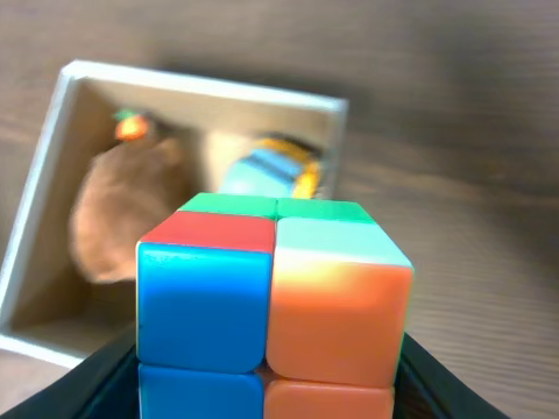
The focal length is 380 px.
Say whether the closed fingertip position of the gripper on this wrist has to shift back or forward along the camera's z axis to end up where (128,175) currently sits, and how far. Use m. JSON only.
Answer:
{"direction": "forward", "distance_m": 0.159}

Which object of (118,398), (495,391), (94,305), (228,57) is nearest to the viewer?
(118,398)

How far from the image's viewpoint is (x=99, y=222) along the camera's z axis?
0.244 metres

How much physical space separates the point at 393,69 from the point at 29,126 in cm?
34.4

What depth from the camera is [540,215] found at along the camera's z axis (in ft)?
1.013

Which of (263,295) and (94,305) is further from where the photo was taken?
(94,305)

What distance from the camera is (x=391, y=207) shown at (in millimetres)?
318

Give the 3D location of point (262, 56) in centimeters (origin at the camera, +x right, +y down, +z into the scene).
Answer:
(-1.6, -14.0, 34.4)

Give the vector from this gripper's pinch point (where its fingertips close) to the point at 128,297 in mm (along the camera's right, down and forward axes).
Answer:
(-125, 41, 223)

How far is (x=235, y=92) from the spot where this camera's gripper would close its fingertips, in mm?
179

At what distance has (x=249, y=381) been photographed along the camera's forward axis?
0.070 meters

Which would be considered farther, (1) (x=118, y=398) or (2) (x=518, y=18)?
(2) (x=518, y=18)

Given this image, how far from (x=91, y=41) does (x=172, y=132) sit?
0.136 metres

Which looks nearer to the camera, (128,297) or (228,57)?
(128,297)

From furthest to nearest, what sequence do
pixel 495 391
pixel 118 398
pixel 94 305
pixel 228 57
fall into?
1. pixel 228 57
2. pixel 94 305
3. pixel 495 391
4. pixel 118 398

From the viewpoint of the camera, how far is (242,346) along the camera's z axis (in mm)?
68

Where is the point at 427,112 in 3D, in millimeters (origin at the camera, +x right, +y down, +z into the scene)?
(126, -83, 327)

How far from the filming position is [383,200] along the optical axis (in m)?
0.319

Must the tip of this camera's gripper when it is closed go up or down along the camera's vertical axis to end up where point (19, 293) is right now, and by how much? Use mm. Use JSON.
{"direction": "down", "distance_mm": 20}

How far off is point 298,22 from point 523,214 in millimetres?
252

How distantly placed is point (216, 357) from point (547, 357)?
1.056ft

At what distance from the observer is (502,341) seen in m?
0.298

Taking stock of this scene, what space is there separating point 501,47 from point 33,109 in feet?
1.419

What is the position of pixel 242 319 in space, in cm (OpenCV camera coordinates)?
(-0.7, 2.0, 6.7)

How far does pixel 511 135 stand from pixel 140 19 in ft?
1.156

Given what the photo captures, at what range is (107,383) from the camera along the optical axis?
2.48 inches

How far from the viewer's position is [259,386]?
7.0 centimetres
